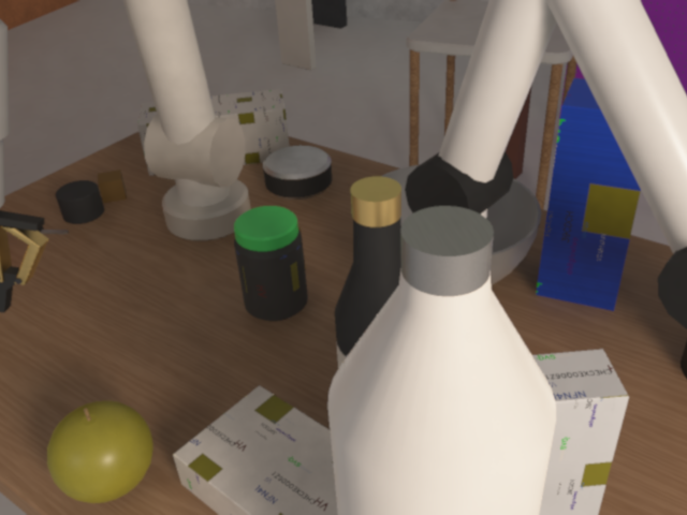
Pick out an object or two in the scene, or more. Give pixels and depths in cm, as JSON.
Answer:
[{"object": "jar", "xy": [271, 263], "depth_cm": 63.0}, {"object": "box", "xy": [586, 207], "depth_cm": 61.4}, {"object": "cylinder", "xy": [79, 202], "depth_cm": 82.4}]

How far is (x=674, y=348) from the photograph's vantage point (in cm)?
61.8

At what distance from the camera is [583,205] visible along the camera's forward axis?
2.014ft

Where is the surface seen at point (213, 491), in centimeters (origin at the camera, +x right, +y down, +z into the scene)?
(-9.1, 16.3, 48.9)

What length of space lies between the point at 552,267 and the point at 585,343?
7.8 centimetres

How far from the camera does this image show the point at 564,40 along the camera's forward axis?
1.82 m

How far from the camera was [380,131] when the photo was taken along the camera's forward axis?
2.49 metres

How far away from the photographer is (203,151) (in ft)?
2.41

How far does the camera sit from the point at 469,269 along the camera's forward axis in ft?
0.72

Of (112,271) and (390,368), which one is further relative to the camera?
(112,271)

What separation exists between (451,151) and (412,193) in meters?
0.04

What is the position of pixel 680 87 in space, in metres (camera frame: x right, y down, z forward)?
(0.178, -0.090, 0.370)

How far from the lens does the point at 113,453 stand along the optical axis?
486mm

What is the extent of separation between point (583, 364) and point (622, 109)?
0.14m

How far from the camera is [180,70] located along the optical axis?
27.23 inches

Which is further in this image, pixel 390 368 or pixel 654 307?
pixel 654 307

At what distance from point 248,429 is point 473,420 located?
31.7 cm
